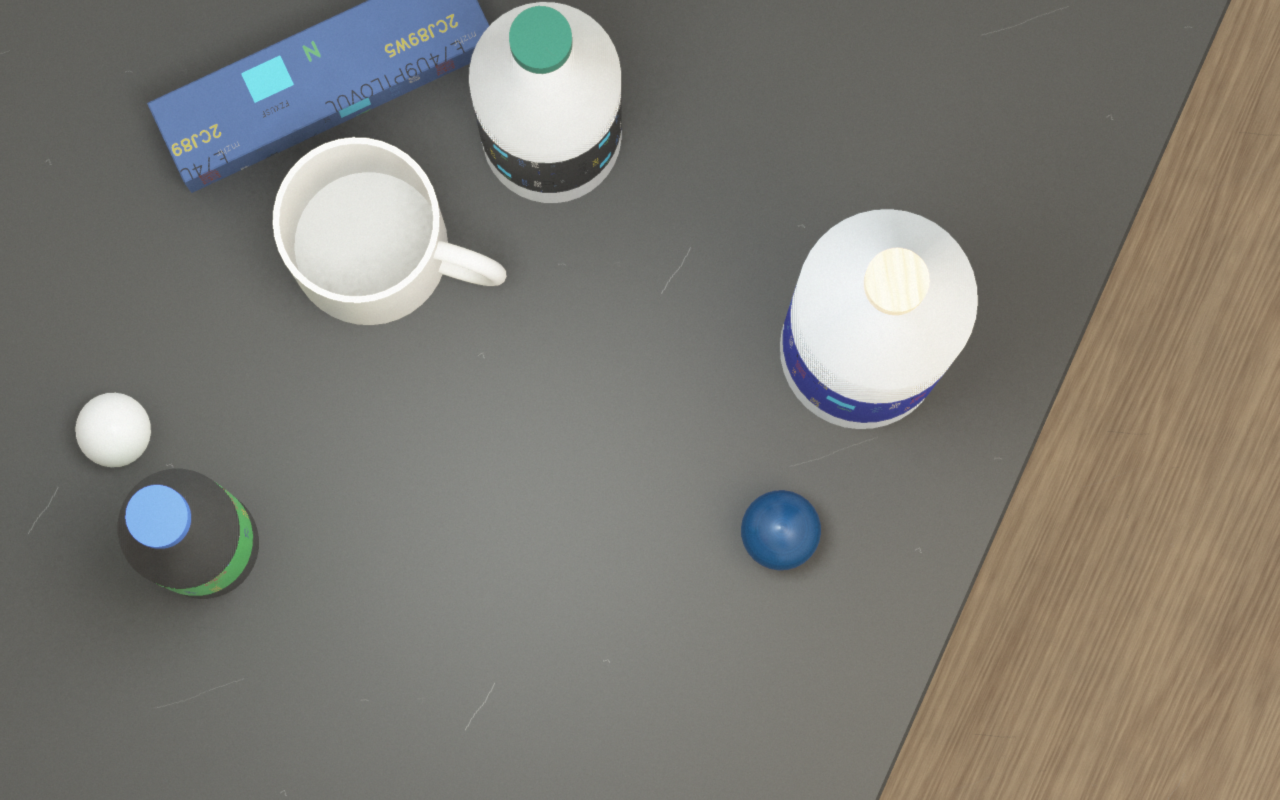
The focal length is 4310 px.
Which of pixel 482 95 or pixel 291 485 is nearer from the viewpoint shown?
pixel 482 95

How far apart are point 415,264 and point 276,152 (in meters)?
0.097

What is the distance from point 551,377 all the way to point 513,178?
0.117 metres

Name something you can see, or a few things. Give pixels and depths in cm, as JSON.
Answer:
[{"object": "box", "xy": [313, 83], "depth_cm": 229.7}, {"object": "bottle", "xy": [877, 318], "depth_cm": 204.2}]

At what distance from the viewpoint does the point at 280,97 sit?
2296 mm

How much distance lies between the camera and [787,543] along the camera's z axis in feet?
7.465

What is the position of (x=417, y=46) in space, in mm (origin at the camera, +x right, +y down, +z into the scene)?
(-119, -189, 2299)

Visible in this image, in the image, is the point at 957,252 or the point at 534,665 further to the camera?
the point at 534,665

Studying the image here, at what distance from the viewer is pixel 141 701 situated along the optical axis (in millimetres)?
2308

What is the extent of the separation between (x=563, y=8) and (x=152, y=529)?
0.330 meters

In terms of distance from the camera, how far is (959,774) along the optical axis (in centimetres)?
320.8

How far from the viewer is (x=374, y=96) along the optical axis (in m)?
2.303

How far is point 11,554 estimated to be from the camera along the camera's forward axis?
2315mm

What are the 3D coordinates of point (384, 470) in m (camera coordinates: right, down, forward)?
(-0.138, 0.038, 2.319)

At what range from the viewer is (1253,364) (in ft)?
10.618

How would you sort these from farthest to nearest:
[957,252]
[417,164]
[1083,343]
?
[1083,343] > [417,164] > [957,252]

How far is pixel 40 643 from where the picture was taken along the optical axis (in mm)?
2310

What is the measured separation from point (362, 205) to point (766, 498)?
0.891 feet
